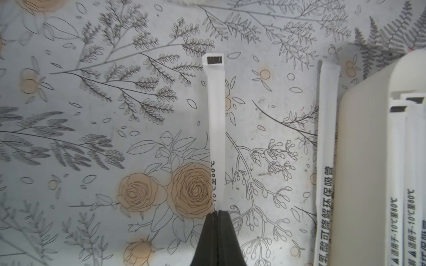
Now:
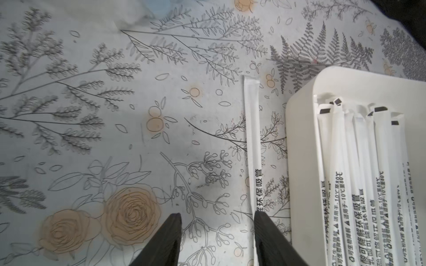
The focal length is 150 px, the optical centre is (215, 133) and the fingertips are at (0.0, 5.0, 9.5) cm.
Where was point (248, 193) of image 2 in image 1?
[313, 191]
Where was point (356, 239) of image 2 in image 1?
out of view
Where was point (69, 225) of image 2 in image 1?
[141, 188]
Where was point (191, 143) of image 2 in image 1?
[257, 128]
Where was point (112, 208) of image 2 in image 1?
[177, 179]
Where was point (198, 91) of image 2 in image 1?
[269, 74]
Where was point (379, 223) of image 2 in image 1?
out of view
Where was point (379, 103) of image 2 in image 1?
out of view
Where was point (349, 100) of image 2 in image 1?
out of view
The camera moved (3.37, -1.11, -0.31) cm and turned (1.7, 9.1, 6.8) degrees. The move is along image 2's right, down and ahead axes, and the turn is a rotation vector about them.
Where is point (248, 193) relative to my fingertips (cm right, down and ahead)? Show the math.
Match in image 1: (313, 191)
Lens distortion: small
Without the rotation = (313, 191) rotated by (-1.7, -9.1, -6.8) degrees = (289, 181)
Shift in x = 289 - 248 = 41 px
Pixels from centre = 289 - 215 = 74 px
Depth = (focal length × move right - pixels from centre × move ahead) / shift = (150 × 3.37 - 74 × (-0.31)) / 41 = (505.5 - (-22.94)) / 41 = 528.44 / 41 = 12.9 cm
Right of the camera ≈ 2.8 cm
Down from the camera ≈ 4.8 cm
From the fingertips = (right, down, depth) - fingertips = (2.8, 4.8, 12.9) - (0.0, 5.0, 9.5) = (2.8, -0.2, 3.4) cm
Between the fingers? no
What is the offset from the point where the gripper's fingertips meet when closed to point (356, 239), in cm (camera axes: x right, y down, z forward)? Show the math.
Match in image 1: out of view, so can't triangulate
Depth by eye ≈ 14.7 cm
Right of the camera ≈ 13.8 cm
Down from the camera ≈ 9.7 cm
From the fingertips = (right, down, depth) - fingertips = (13.8, 9.7, 14.7) - (0.0, 5.0, 9.5) = (13.8, 4.7, 5.2) cm
Between the fingers? no
